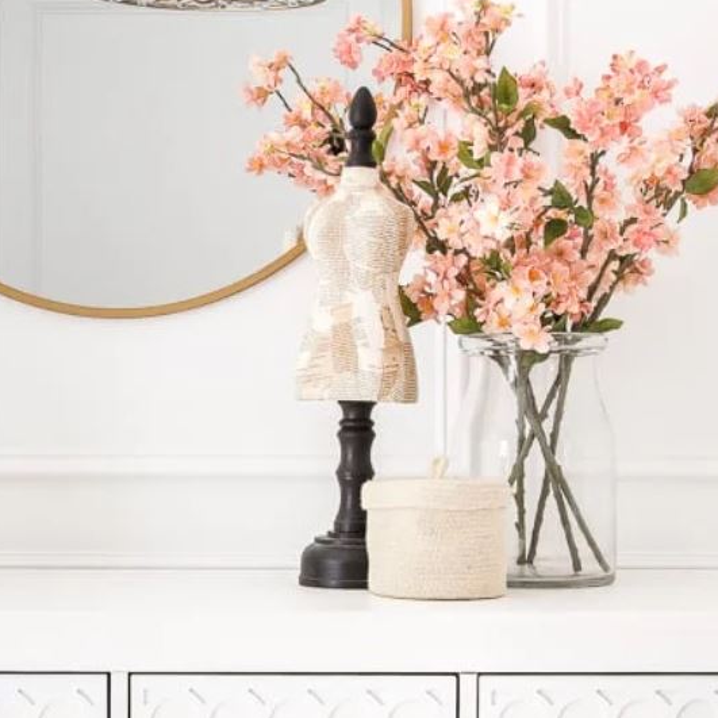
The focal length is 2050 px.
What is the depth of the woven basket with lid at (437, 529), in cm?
217.4
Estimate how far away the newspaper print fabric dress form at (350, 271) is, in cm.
233.8
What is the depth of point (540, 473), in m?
2.361
